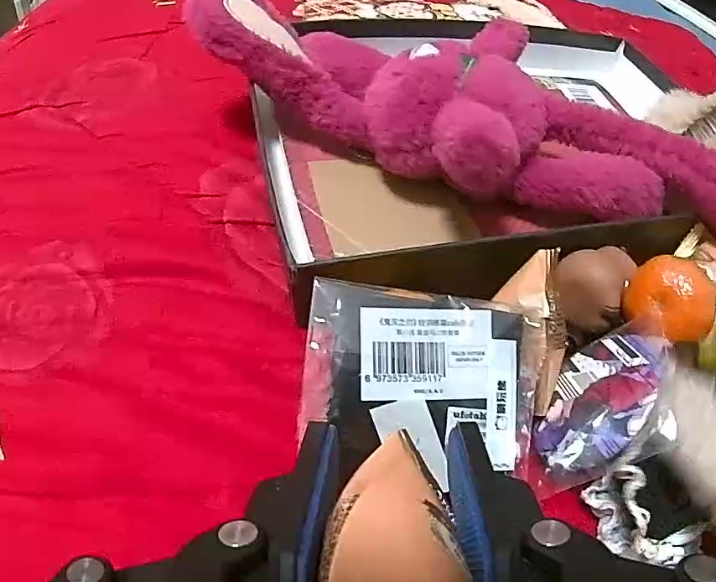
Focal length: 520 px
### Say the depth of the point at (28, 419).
165 mm

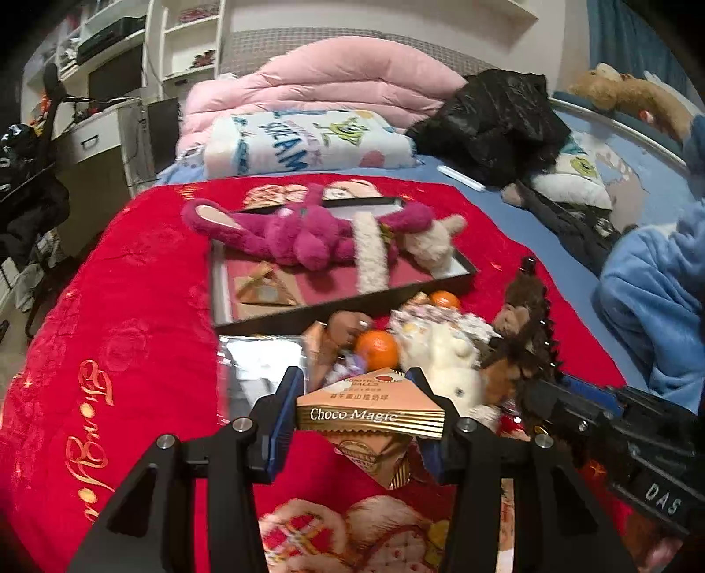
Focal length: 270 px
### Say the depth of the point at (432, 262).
336 mm

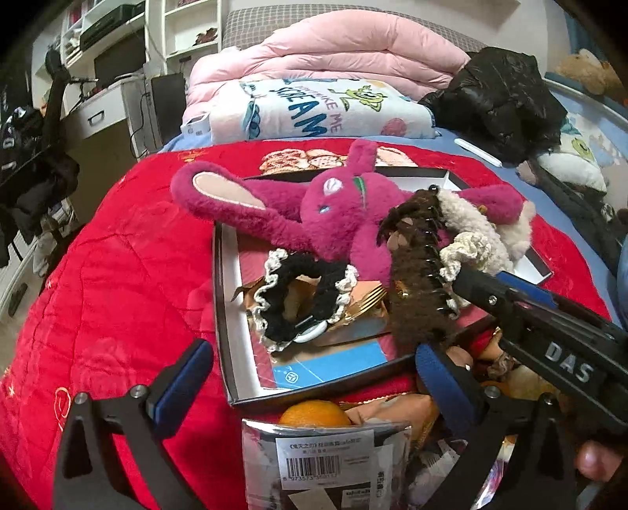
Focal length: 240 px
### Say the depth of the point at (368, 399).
127 mm

